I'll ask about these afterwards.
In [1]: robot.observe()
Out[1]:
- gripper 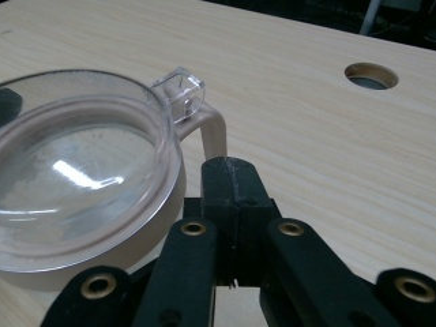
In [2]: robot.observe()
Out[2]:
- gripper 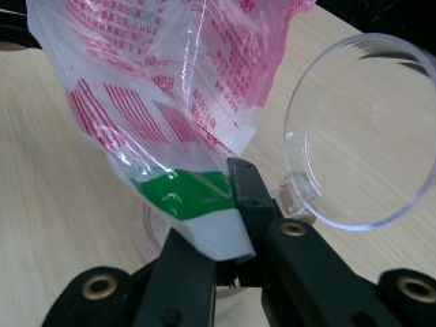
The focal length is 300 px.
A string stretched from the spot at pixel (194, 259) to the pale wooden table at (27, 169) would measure 26.0 cm.
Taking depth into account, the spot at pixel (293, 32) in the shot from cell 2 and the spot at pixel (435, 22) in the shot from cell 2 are 132.7 cm apart.
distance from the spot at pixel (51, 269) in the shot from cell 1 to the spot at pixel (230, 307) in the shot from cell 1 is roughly 10.5 cm
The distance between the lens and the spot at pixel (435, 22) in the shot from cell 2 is 139.7 cm.
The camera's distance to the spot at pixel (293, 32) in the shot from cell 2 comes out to 48.3 cm.
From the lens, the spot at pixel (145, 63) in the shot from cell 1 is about 32.6 cm away.
